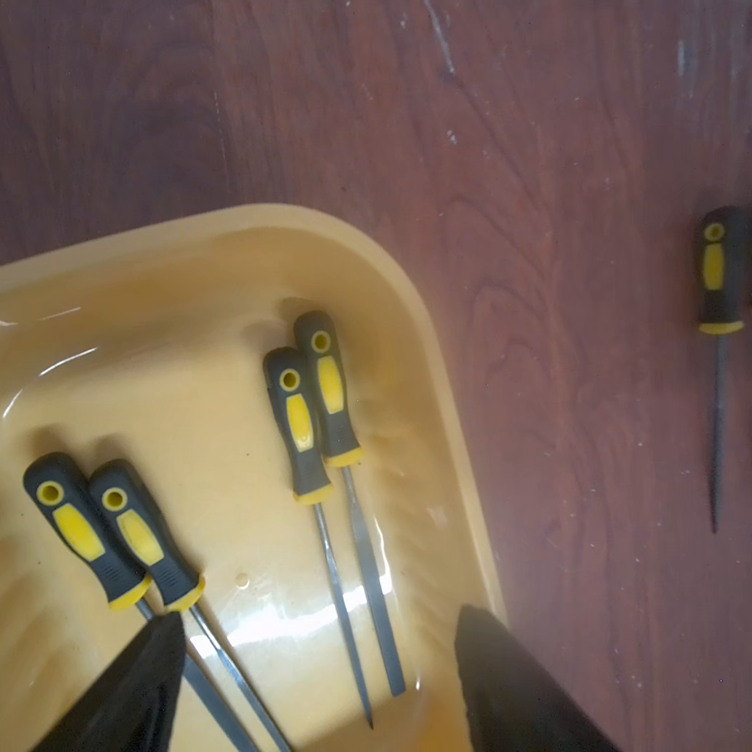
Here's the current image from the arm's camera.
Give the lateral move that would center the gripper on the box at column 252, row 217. Left by 2 cm.
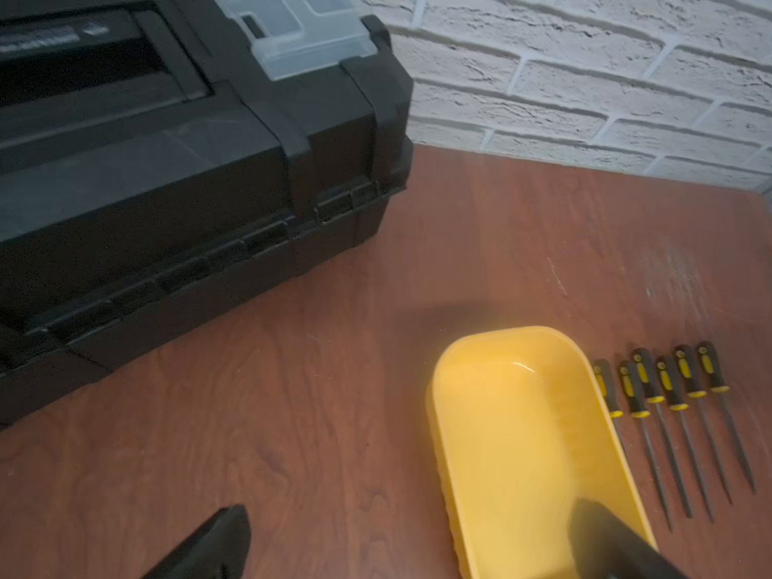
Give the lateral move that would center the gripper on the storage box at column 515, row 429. Right by 11 cm.
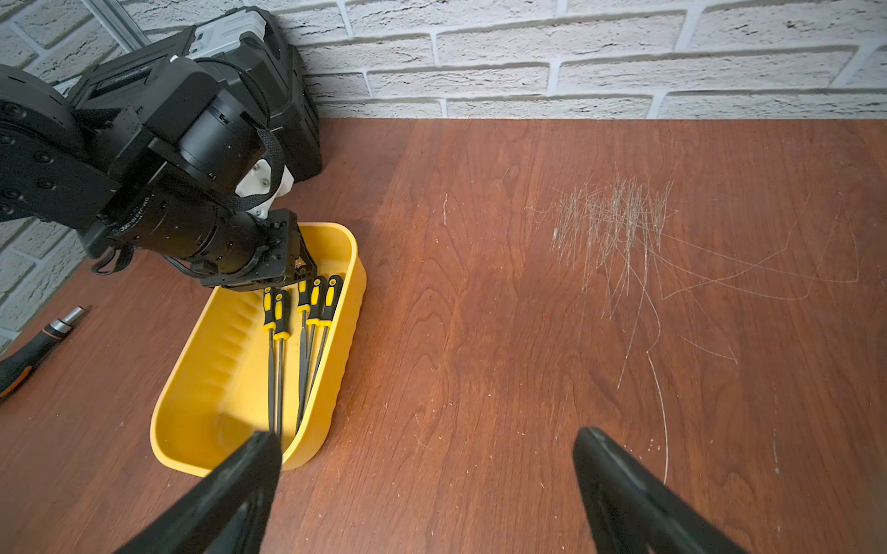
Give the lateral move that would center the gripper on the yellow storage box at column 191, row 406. Left by 25 cm.
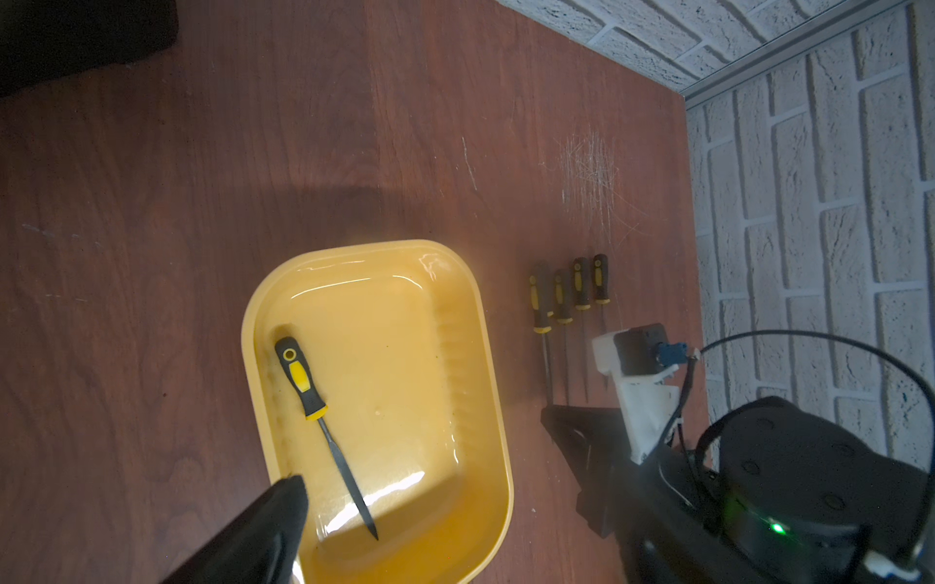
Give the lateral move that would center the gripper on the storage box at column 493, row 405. Right by 3 cm.
